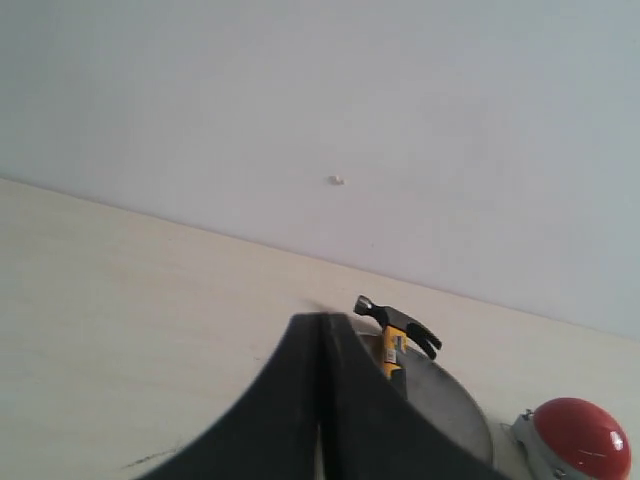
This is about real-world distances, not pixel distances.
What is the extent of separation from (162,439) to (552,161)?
1.925 ft

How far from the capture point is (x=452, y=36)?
1.938 ft

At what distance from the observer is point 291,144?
641mm

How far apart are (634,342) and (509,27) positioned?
0.586 meters

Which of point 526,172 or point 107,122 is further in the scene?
point 526,172

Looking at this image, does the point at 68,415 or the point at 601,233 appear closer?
the point at 68,415

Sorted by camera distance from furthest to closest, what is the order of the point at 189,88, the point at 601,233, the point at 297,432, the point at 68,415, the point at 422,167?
the point at 601,233 > the point at 422,167 > the point at 189,88 > the point at 68,415 > the point at 297,432

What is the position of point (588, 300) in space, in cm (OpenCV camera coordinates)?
(43.7, 13.4, 80.4)

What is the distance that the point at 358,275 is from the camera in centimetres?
72.3

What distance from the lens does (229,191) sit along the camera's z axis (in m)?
0.666

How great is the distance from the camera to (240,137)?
631 mm

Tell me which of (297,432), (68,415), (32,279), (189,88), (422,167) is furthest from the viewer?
(422,167)

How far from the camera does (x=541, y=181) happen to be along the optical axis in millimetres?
694

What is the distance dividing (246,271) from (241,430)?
1.861ft

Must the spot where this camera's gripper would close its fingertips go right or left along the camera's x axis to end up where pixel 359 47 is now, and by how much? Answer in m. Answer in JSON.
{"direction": "right", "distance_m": 0.047}

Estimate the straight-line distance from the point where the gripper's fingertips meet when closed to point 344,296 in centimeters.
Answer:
54.3

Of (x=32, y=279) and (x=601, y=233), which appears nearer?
(x=32, y=279)

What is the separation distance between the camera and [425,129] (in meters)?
0.645

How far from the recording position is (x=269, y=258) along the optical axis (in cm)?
68.0

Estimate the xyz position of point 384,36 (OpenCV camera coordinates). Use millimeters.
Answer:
(78, -214, 584)

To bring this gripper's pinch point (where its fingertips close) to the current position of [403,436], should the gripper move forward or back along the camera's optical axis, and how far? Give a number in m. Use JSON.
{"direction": "back", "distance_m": 0.051}

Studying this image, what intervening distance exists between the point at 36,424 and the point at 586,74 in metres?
0.688

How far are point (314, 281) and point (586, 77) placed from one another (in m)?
0.434

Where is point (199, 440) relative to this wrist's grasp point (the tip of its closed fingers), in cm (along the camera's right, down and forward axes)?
(-1.8, -0.2, -5.2)

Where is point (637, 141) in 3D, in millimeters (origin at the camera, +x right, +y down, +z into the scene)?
(433, -104, 675)

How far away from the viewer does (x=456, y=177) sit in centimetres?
68.2

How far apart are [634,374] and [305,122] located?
1.992ft
